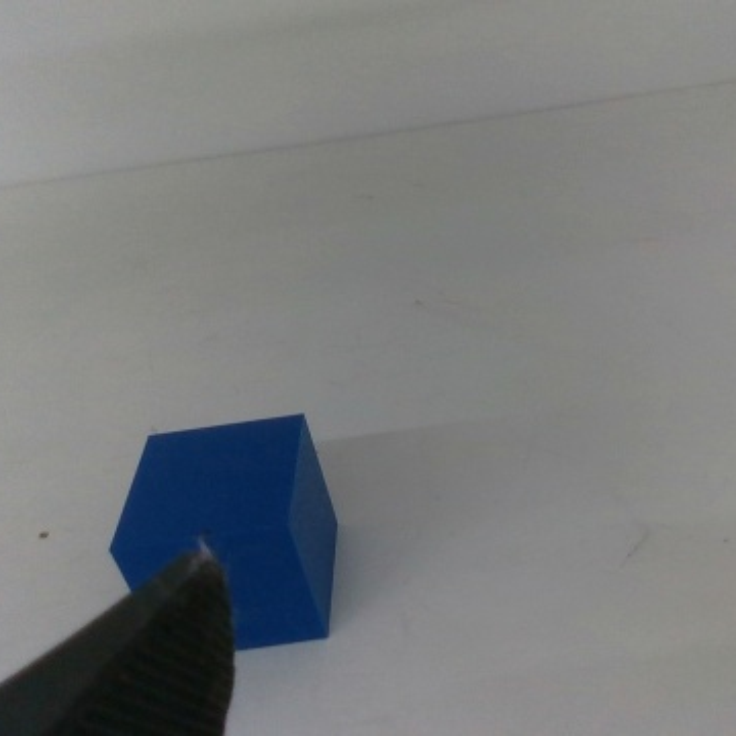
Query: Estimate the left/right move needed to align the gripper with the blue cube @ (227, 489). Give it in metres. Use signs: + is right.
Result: -0.072
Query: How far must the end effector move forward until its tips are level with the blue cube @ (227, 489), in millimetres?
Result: 134
